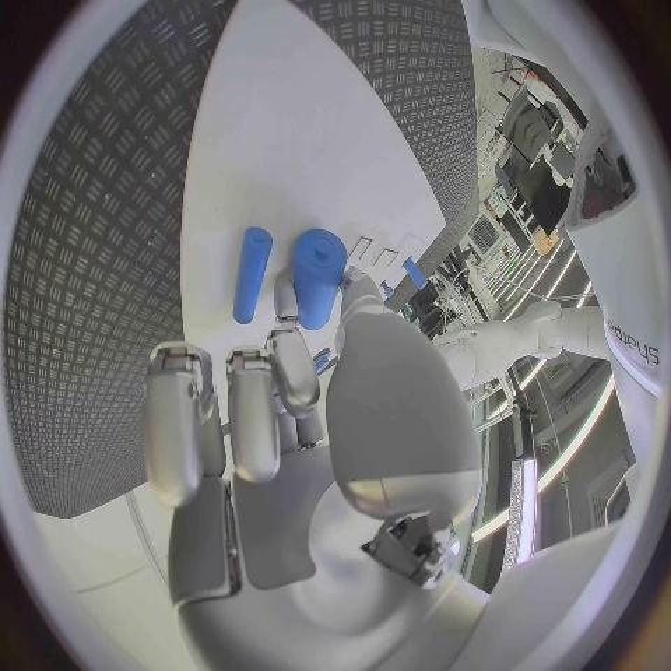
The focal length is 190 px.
> What is the true 3D distance from the thin blue rod located at 252,273 to the point at 452,150? Give it in millimetres. Reply in plain English.
I'd say 215mm.
> The point at 452,150 or the thin blue rod located at 252,273, which one's closer? Reply in plain English.
It's the thin blue rod located at 252,273.
> What's the distance from my viewpoint to the point at 434,176? Give it in millimetres. Reply in plain English.
155mm.
